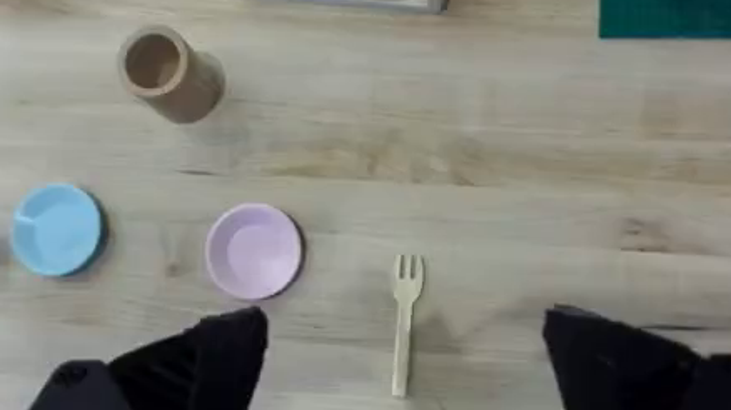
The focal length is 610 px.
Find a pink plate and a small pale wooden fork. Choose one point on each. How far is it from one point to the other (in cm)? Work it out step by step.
Pink plate: pixel (256, 252), depth ≈ 50.1 cm
Small pale wooden fork: pixel (406, 322), depth ≈ 48.8 cm
Gap in the image plane ≈ 13.6 cm
Depth gap = 50.1 − 48.8 = 1.3 cm
Total distance = √(gap in the image plane² + depth gap²) = √(13.6² + 1.3²) = 13.7 cm
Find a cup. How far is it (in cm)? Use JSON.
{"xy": [169, 72], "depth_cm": 49.8}
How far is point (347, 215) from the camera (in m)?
0.503
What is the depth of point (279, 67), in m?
0.521
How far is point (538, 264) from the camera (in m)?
0.485
